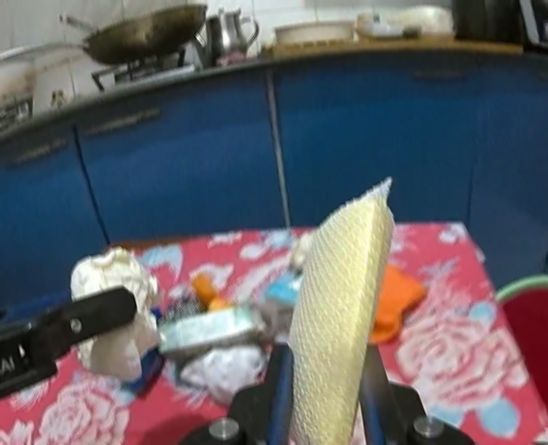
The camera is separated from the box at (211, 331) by 31 centimeters.
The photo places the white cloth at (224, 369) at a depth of 27 centimeters.
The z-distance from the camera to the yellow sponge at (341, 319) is 11 centimeters.
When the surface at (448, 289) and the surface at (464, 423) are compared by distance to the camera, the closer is the surface at (464, 423).
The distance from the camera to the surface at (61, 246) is 73 centimeters.
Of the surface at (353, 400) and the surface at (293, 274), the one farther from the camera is the surface at (293, 274).
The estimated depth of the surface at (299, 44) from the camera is 80 centimeters.
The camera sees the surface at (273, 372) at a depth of 10 centimeters.
